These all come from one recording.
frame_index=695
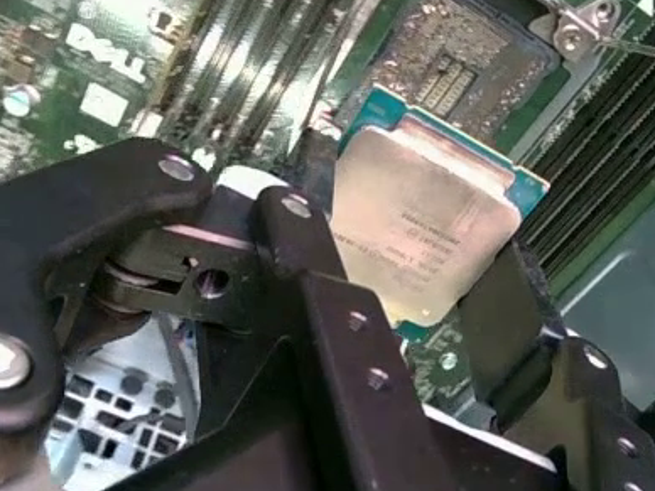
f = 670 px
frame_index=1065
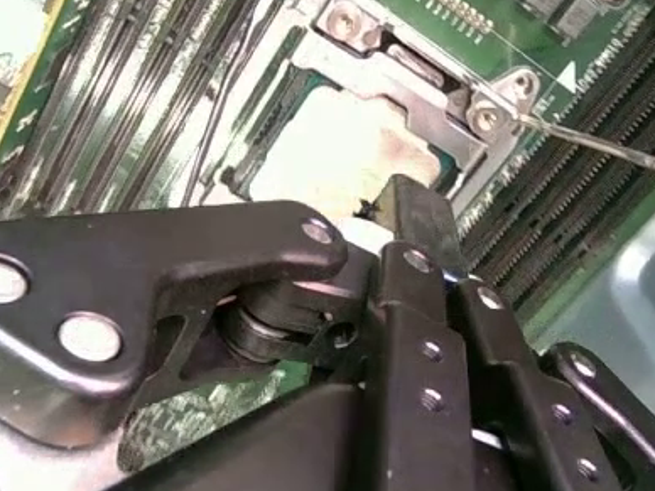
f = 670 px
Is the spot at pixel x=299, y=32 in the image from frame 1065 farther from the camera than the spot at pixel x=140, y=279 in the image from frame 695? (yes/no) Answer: Yes.
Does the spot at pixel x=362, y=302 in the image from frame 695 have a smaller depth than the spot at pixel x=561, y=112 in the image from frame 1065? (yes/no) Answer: Yes.
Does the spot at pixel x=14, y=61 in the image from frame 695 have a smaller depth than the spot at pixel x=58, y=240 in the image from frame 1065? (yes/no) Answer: No.
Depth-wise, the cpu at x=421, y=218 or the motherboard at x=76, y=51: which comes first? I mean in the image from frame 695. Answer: The cpu.
